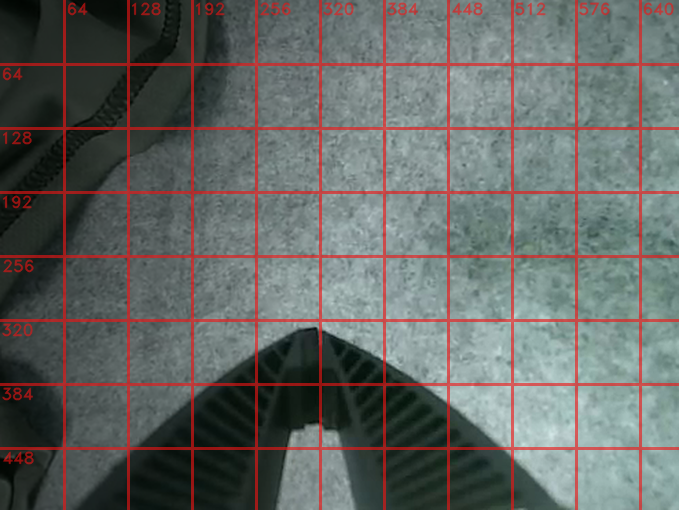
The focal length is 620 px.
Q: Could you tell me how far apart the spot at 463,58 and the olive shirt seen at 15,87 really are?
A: 0.127 m.
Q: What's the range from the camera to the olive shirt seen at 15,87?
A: 0.169 m.
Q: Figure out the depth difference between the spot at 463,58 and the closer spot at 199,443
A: 0.090 m.
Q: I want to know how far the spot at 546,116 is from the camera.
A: 0.185 m.
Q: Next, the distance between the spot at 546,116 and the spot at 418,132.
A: 0.039 m.
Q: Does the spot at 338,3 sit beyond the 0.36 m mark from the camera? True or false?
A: False.
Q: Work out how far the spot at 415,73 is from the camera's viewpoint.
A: 0.190 m.
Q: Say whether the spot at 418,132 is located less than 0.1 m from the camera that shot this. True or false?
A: False.
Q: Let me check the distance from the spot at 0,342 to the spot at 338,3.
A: 0.156 m.
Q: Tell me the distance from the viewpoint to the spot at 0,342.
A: 0.211 m.
